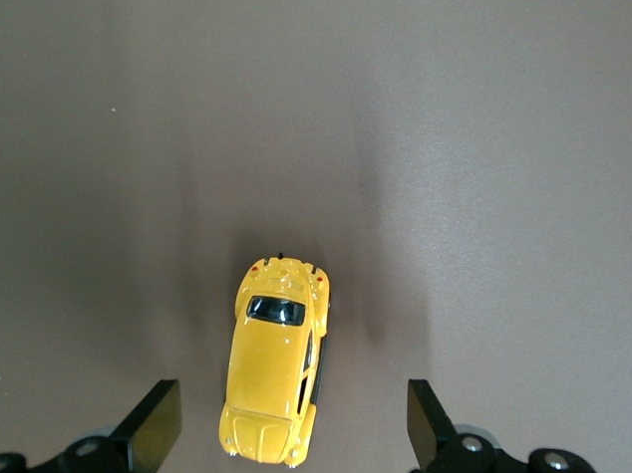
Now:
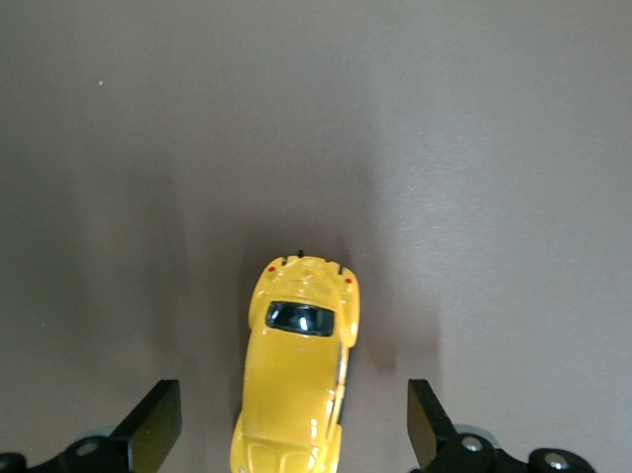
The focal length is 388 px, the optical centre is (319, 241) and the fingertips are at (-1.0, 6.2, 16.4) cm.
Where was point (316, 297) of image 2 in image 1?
[290, 292]
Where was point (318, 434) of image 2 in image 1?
[291, 410]
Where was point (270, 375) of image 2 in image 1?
[251, 358]
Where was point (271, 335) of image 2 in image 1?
[252, 324]
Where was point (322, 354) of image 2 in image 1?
[294, 341]
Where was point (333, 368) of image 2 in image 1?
[303, 354]
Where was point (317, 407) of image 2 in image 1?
[290, 387]
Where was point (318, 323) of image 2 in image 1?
[293, 314]
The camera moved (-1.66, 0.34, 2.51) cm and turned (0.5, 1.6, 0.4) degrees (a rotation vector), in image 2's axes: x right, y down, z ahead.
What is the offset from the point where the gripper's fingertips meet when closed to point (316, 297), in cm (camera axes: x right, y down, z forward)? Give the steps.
Same point in image 1: (290, 292)
Lens distortion: small
With the camera's turn undone = (290, 292) rotated by (-0.5, -1.6, -0.4) degrees = (279, 296)
Disparity in x = 279 - 316 = -37 px
Pixels from centre = 279 - 319 = -40 px
Depth = (focal length * move right - pixels from centre * move ahead) / disparity = (388 * (-1.66) - (-40) * 2.51) / (-37) = (-644.08 - (-100.4)) / (-37) = -543.68 / (-37) = 14.7 cm
Right of the camera = (x - centre x) * depth / focal length = (316 - 319) * 14.7 / 388 = -0.1 cm
Down from the camera = (y - centre y) * depth / focal length = (297 - 241) * 14.7 / 388 = 2.1 cm
From the fingertips = (right, down, depth) - fingertips = (-0.1, 2.1, 14.7) - (-1.0, 6.2, 16.4) = (0.9, -4.1, -1.7) cm
Is that point where the fingertips would close? no
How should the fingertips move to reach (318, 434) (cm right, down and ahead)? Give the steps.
Same point in image 1: (291, 410)
Lens distortion: small
With the camera's turn undone = (291, 410) rotated by (-0.5, -1.6, -0.4) degrees = (281, 415)
Disparity in x = 281 - 318 = -37 px
Pixels from centre = 281 - 319 = -38 px
Depth = (focal length * move right - pixels from centre * move ahead) / disparity = (388 * (-1.66) - (-38) * 2.51) / (-37) = (-644.08 - (-95.38)) / (-37) = -548.7 / (-37) = 14.8 cm
Right of the camera = (x - centre x) * depth / focal length = (318 - 319) * 14.8 / 388 = 0.0 cm
Down from the camera = (y - centre y) * depth / focal length = (434 - 241) * 14.8 / 388 = 7.4 cm
From the fingertips = (right, down, depth) - fingertips = (0.0, 7.4, 14.8) - (-1.0, 6.2, 16.4) = (1.0, 1.2, -1.6) cm
Is that point where the fingertips would close? maybe
